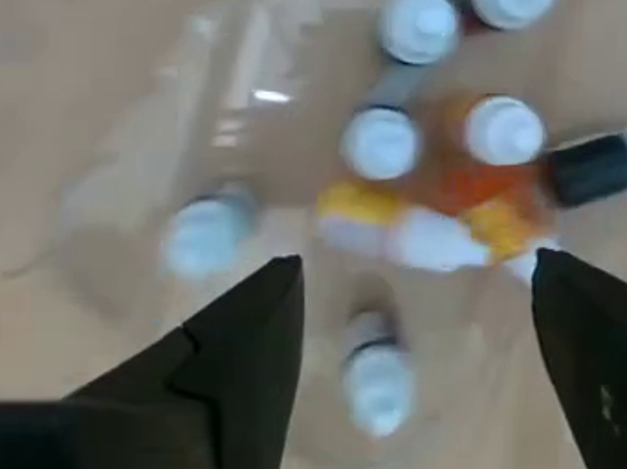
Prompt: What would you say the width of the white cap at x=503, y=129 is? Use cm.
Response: approximately 1.9 cm

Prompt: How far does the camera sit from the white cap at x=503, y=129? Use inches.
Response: approximately 5.5 in

